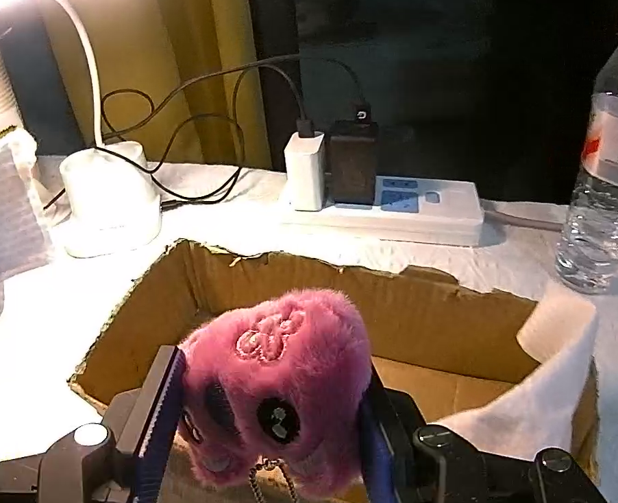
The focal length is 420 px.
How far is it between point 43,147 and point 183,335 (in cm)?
49.5

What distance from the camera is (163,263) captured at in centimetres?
26.2

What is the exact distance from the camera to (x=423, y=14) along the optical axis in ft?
2.19

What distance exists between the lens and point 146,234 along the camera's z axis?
382 mm

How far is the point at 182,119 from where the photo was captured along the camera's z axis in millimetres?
557

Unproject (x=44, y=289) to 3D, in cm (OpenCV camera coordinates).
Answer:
(-24.3, 3.6, 33.4)

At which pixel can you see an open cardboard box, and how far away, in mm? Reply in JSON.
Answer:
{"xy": [405, 310], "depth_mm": 245}

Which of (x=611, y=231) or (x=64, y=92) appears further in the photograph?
(x=64, y=92)

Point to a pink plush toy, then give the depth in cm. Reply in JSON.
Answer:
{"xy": [281, 372], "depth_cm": 9.3}

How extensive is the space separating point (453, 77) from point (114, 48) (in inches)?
24.06

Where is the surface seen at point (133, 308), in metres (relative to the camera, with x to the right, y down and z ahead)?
(-0.106, 0.035, 0.241)

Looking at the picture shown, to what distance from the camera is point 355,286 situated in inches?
9.82

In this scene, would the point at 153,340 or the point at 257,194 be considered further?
the point at 257,194

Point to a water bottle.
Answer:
(610,166)

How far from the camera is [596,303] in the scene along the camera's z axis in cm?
29.5

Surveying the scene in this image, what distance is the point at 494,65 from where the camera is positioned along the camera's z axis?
725 millimetres

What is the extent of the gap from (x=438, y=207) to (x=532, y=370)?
0.582ft

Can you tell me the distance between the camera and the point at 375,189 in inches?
14.19

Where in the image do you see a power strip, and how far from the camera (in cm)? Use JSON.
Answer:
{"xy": [391, 207], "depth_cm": 36.8}

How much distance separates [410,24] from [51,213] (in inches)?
26.20

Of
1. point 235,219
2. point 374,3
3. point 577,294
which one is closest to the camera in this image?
point 577,294

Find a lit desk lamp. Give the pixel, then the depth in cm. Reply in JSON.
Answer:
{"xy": [103, 200], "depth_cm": 38.4}
